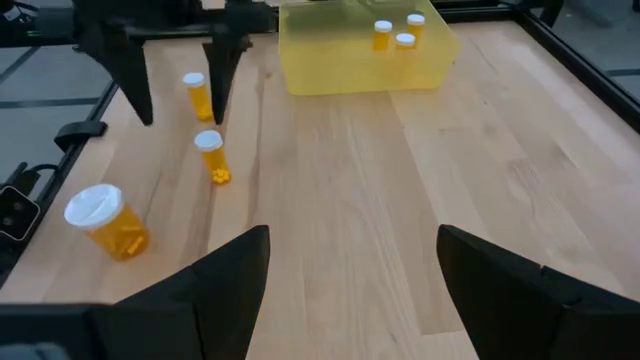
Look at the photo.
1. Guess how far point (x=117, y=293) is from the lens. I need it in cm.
28.9 centimetres
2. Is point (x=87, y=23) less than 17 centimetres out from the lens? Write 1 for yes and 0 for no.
0
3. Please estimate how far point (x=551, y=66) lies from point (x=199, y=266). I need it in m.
0.639 metres
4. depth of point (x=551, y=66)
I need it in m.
0.524 metres
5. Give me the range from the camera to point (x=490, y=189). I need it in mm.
359 millimetres
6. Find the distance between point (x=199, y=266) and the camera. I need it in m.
0.074 metres
